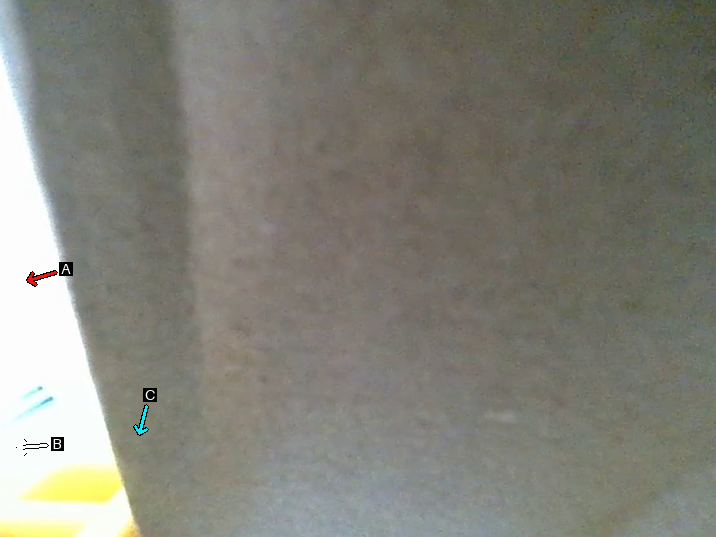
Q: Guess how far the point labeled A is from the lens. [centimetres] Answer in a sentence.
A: Measured from the camera, the point labeled A is 53.3 cm away.
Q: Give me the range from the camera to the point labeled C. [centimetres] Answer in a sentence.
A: The distance between the lens and the point labeled C is 5.0 cm.
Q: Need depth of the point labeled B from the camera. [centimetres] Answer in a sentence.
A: The picture puts the point labeled B at a depth of 63.7 cm.
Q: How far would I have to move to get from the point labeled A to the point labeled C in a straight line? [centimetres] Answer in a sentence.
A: From the point labeled A to the point labeled C it is 58.7 cm.
